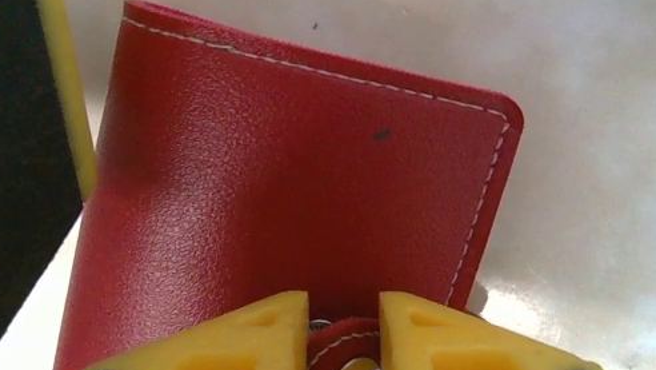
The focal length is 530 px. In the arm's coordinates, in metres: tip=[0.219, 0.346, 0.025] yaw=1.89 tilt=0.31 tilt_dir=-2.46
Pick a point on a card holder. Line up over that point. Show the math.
Card holder: at (287, 180)
Spot straight below the gripper: (345, 316)
Error right in the image ~ -0.010 m
Error up in the image ~ 0.024 m
Image right, in the arm's axes = (cos(yaw), sin(yaw)) = (cos(1.89), sin(1.89)) = (-0.314, 0.949)
Image up, in the arm's axes = (-sin(yaw), cos(yaw)) = (-0.949, -0.314)
Move = error right * image right + error up * image up = -0.010 * (-0.314, 0.949) + 0.024 * (-0.949, -0.314) = (-0.020, -0.017) m
New position = tip + move = (0.219, 0.346) + (-0.020, -0.017) = (0.199, 0.329) m
Distance to move = sqrt((-0.020)**2 + (-0.017)**2) = 0.026 m
Lined up already (within 0.02 m)? 0.026 >= 0.02, so no
